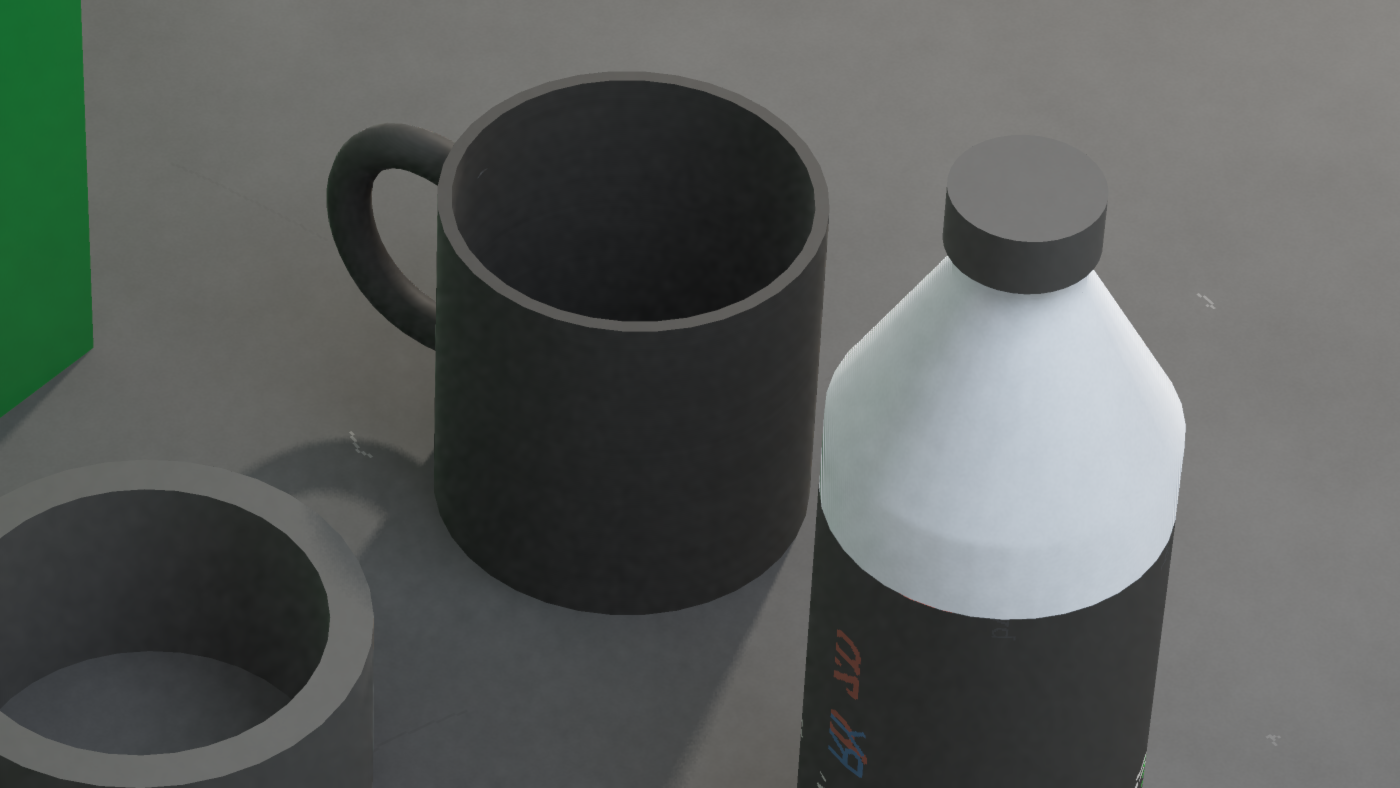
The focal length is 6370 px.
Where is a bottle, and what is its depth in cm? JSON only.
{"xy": [994, 507], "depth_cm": 119.3}
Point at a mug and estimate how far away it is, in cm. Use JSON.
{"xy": [604, 408], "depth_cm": 132.7}
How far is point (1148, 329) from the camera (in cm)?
144.1
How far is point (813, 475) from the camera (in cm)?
140.2
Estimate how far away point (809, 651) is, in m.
1.258
